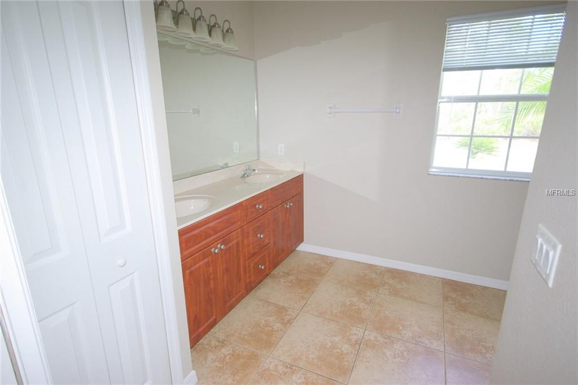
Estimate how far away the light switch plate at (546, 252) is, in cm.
78.5
